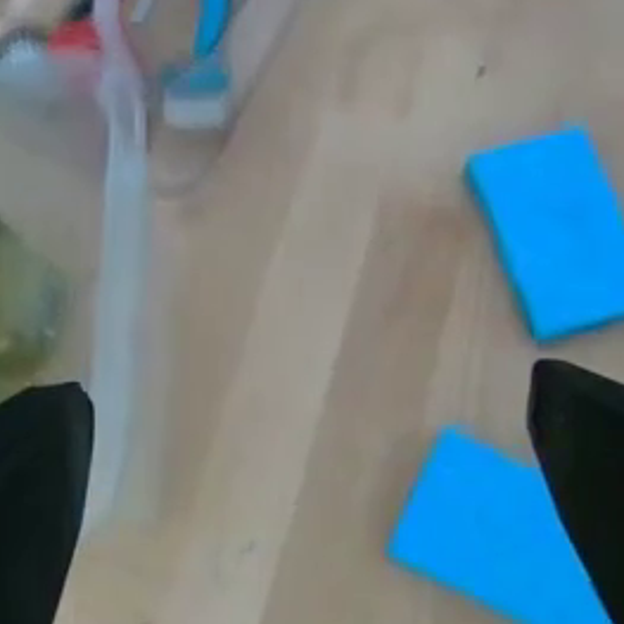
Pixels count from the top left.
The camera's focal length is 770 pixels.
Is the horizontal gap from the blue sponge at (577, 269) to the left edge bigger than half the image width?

Yes

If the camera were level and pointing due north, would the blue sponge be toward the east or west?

East

